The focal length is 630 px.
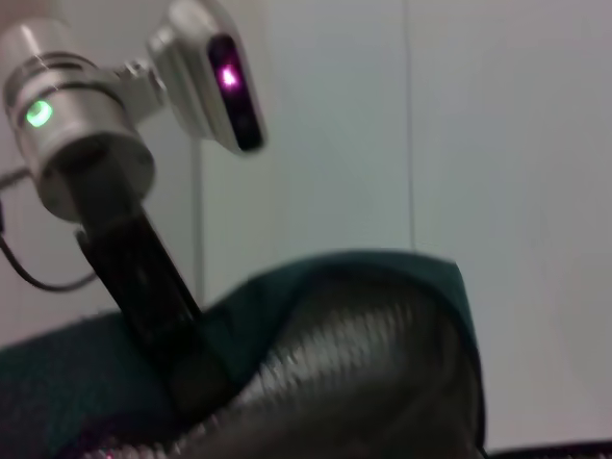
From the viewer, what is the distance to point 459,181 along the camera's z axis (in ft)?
2.09

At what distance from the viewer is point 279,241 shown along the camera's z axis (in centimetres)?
103.1

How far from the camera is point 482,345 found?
2.038 feet

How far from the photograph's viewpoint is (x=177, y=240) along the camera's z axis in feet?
4.74

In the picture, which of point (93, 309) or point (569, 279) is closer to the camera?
point (569, 279)

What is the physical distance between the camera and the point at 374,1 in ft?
2.51

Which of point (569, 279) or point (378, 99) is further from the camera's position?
point (378, 99)

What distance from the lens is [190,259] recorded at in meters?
1.45

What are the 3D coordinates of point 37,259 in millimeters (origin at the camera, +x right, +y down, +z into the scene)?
(-566, 64, 1357)

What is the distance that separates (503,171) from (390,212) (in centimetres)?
18.3

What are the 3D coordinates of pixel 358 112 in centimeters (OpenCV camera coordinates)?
(6.7, -14.8, 80.1)

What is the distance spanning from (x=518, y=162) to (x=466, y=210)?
79 mm

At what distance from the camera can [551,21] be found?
1.753 feet

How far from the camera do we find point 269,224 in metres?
1.07

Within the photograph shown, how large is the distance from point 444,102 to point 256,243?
55.4 centimetres

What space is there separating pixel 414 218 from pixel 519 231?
0.15 meters

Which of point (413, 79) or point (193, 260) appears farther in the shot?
point (193, 260)

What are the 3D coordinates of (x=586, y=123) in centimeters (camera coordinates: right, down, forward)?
(22.6, -8.6, 50.8)

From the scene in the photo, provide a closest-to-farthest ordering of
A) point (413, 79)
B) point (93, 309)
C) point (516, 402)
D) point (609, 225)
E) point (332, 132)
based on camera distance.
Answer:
point (609, 225) → point (516, 402) → point (413, 79) → point (332, 132) → point (93, 309)

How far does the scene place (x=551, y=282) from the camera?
544 millimetres

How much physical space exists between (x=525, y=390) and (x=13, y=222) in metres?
1.13

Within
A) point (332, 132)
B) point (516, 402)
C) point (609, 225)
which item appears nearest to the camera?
point (609, 225)

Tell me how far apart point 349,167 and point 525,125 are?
0.977ft
